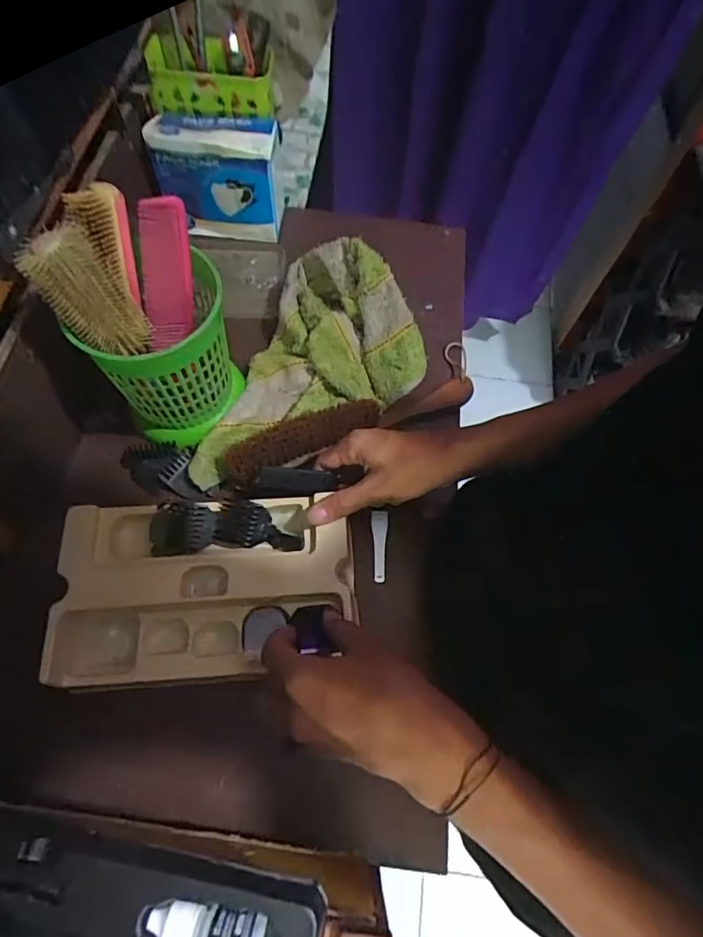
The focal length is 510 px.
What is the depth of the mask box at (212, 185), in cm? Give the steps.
Endpoints: (142, 137), (280, 137)
True span ~ 15.6 cm
Span in the image = 280 - 142 = 138 px
Distance from the camera = focal length * true span / span in the image = 510 * 15.6 / 138 = 57.7 cm
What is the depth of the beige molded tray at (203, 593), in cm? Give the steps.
Endpoints: (54, 604), (357, 612)
True span ~ 24.2 cm
Span in the image = sqrt((357 - 54)**2 + (612 - 604)**2) = 303 px
Distance from the camera = focal length * true span / span in the image = 510 * 24.2 / 303 = 40.7 cm
